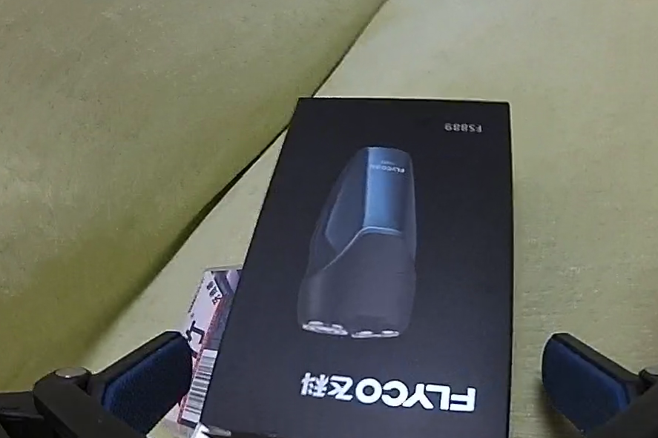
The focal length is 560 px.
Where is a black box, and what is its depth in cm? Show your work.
Location: (374, 288)
Edges: (241, 279), (511, 296)
Size in pixels = sqrt((511 - 241)^2 + (296 - 279)^2) = 271 px
True size: about 7.6 cm
Distance from the camera = focal length * true size / size in pixels = 560 * 7.6 / 271 = 15.7 cm
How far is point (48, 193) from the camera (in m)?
0.302
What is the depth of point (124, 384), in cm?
10.4
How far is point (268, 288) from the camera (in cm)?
15.4
